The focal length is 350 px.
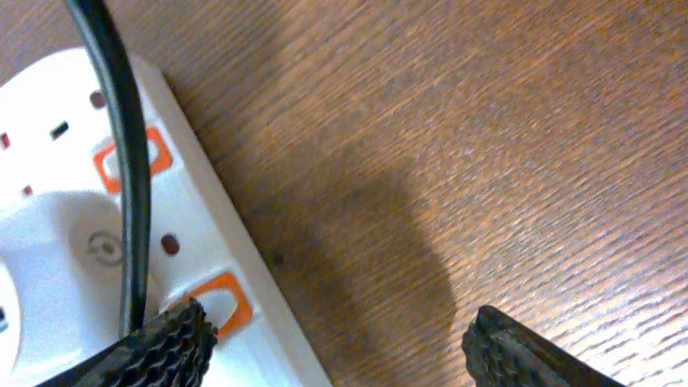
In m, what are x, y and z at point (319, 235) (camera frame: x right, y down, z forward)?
(-0.007, 0.015, 0.123)

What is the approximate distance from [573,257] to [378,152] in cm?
6.8

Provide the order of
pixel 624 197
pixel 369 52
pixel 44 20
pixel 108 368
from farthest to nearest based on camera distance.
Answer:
pixel 44 20, pixel 369 52, pixel 624 197, pixel 108 368

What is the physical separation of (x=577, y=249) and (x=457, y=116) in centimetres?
5.5

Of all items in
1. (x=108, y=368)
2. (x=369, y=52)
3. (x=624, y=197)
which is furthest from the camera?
(x=369, y=52)

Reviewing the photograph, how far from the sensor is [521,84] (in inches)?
4.37

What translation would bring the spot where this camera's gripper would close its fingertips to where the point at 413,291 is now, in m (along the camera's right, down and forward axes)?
(0.024, -0.002, 0.020)

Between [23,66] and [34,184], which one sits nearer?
[34,184]

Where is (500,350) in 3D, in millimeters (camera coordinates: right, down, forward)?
(36, 36, 78)

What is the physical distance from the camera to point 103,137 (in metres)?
0.114

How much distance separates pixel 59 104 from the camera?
0.391 ft

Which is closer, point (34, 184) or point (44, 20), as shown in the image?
point (34, 184)

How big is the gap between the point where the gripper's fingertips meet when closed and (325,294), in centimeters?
2.7

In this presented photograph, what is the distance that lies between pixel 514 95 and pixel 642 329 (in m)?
0.078

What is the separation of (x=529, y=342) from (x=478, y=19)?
3.91 inches

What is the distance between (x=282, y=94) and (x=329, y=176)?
36 millimetres

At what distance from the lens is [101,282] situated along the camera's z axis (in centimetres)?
8.0

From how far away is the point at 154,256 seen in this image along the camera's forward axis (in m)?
0.104

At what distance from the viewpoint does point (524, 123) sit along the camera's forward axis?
11.0 cm

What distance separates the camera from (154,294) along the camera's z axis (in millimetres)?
98

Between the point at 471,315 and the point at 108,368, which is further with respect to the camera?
the point at 471,315

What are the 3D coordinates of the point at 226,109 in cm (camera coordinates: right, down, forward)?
(-4.4, -3.2, 13.4)

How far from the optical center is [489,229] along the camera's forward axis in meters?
0.110

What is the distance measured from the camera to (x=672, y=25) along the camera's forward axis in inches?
4.05

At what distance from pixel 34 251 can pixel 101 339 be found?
0.080 ft

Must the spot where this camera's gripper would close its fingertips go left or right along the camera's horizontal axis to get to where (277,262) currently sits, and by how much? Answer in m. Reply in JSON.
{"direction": "left", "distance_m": 0.022}

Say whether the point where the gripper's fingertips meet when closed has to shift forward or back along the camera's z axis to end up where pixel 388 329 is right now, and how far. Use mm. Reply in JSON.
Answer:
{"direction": "forward", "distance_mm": 21}
